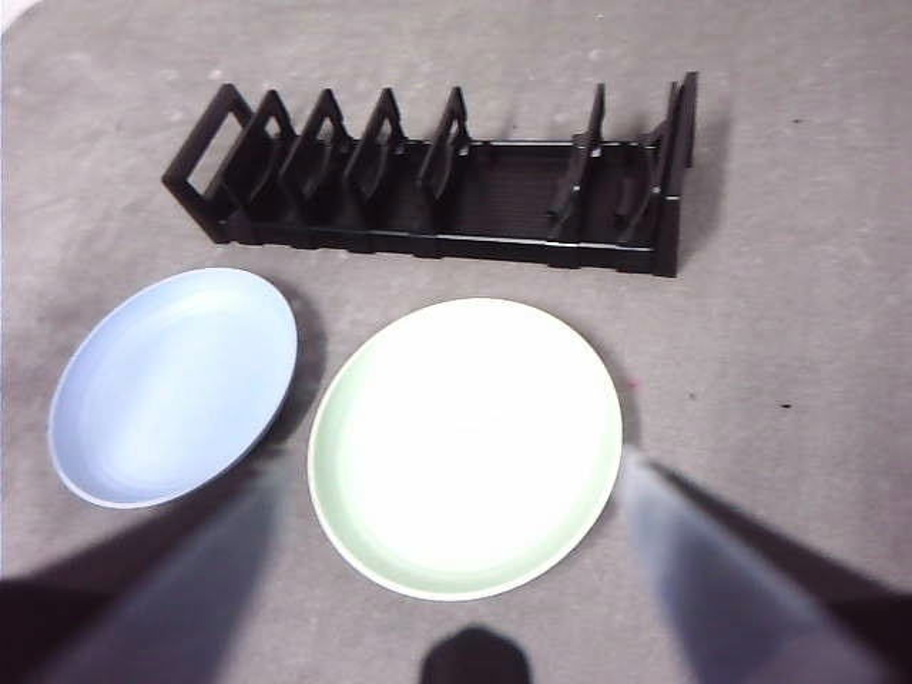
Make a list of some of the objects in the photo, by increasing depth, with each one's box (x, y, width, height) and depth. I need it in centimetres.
light green plate: [308, 299, 313, 301], 41.9 cm
black dish rack: [162, 73, 535, 203], 49.1 cm
light blue plate: [48, 268, 250, 241], 50.2 cm

